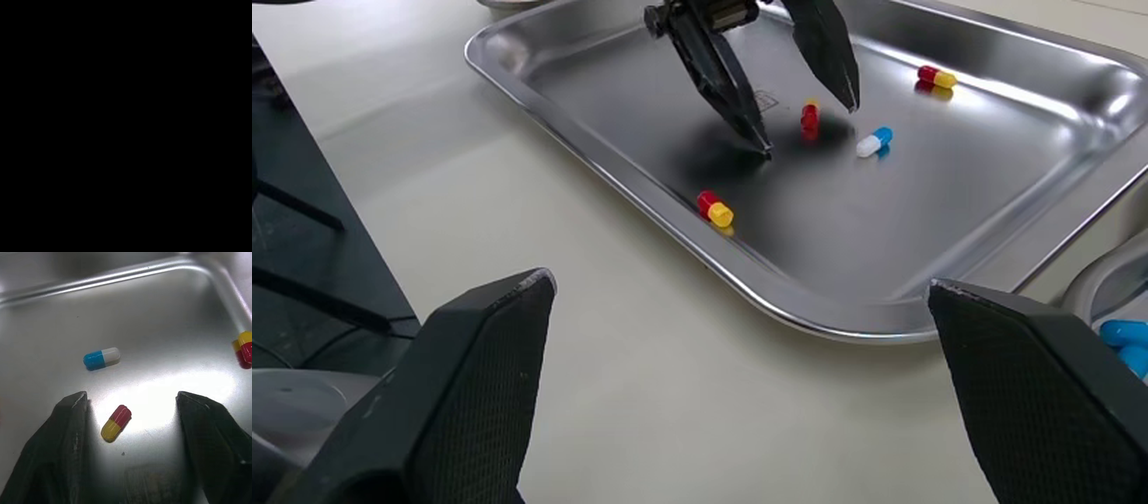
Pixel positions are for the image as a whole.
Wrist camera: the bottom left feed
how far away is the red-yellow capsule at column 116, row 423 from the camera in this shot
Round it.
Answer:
10 cm
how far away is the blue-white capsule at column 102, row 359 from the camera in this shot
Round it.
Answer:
11 cm
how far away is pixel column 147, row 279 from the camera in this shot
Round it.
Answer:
14 cm
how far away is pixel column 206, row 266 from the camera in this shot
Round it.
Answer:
14 cm
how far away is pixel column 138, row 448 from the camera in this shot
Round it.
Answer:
10 cm
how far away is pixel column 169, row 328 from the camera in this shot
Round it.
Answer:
12 cm
